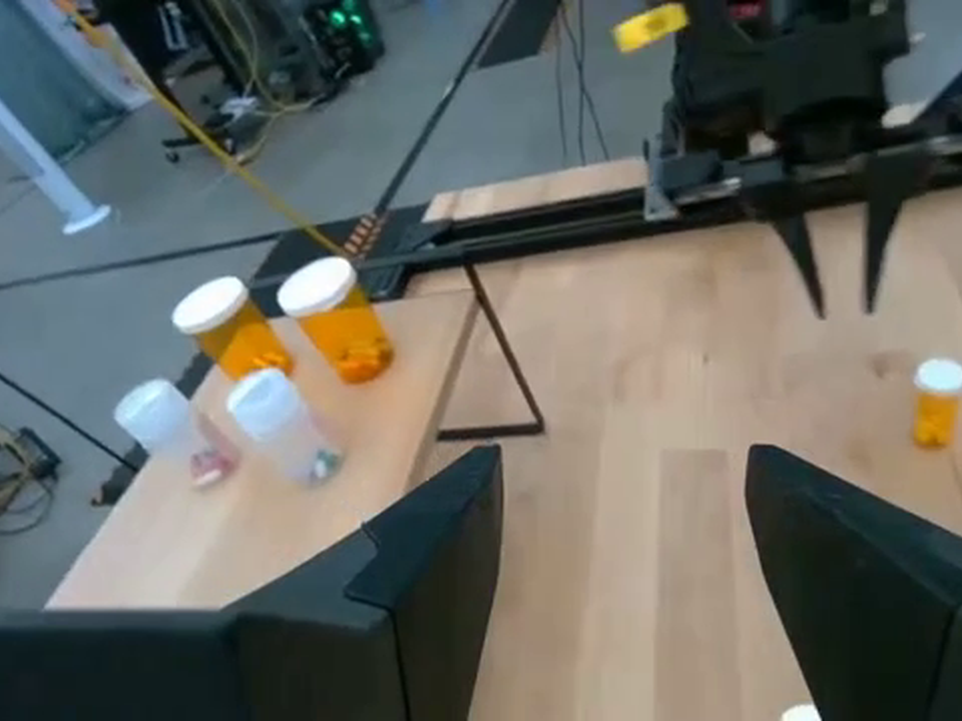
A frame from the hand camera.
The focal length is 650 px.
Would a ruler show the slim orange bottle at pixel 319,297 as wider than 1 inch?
Yes
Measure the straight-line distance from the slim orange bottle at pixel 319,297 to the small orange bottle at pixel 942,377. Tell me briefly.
14.3 inches or so.
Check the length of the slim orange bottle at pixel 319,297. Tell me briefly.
Probably 2.9 inches.
